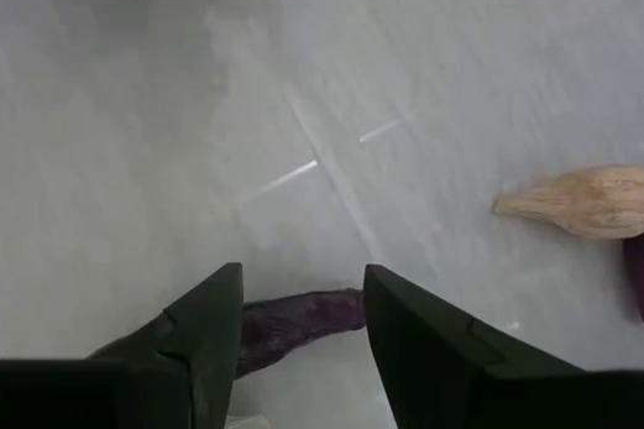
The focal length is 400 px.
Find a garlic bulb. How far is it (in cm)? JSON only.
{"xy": [601, 200], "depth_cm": 19.8}
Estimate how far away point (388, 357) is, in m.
0.089
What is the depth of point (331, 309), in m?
0.194
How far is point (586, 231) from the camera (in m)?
0.206
